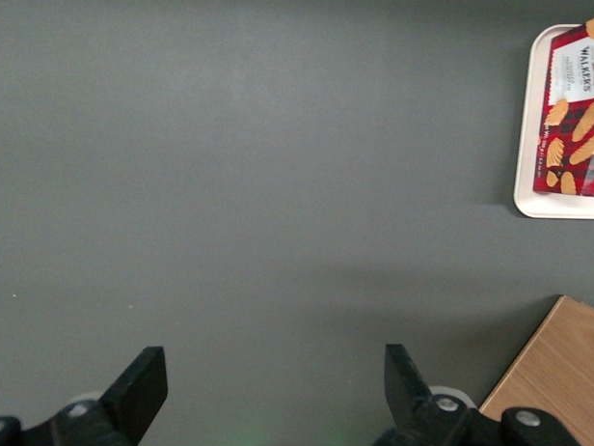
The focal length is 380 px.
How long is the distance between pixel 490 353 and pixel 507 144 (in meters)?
0.333

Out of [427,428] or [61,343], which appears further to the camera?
[61,343]

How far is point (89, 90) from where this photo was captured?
0.568 metres

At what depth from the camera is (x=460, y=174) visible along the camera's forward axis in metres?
0.556

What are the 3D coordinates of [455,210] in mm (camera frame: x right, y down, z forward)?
(241, -18, 565)

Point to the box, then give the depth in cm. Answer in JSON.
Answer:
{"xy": [573, 108], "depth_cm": 48.3}

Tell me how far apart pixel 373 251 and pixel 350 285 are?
0.066 metres

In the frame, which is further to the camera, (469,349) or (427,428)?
(469,349)

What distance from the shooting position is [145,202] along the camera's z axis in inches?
23.33

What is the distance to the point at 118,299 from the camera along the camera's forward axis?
625 millimetres

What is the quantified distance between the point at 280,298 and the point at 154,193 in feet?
0.852

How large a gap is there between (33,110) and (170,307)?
372 mm

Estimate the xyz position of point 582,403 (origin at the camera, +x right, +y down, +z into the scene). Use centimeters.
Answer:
(36.5, 23.0, 46.9)

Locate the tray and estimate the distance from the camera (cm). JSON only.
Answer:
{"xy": [528, 137], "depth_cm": 54.1}

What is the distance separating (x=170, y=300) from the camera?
620 millimetres

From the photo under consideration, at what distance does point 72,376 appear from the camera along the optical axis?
0.655 metres

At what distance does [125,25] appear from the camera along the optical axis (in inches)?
21.62

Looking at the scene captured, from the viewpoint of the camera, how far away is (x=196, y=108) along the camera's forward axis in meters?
0.563

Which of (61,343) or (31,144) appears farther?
(61,343)
